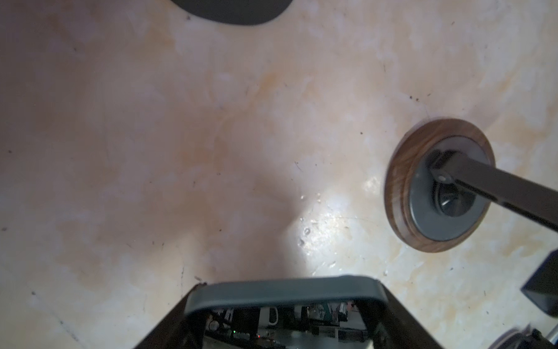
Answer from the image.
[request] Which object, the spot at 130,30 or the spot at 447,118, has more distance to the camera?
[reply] the spot at 447,118
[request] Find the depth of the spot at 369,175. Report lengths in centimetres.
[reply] about 14.1 cm
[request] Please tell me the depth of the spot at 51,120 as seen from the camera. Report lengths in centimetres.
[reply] about 10.7 cm
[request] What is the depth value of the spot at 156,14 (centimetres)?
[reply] about 10.8 cm
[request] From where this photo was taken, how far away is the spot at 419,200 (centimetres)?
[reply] about 13.9 cm
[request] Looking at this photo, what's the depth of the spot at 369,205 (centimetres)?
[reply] about 14.5 cm
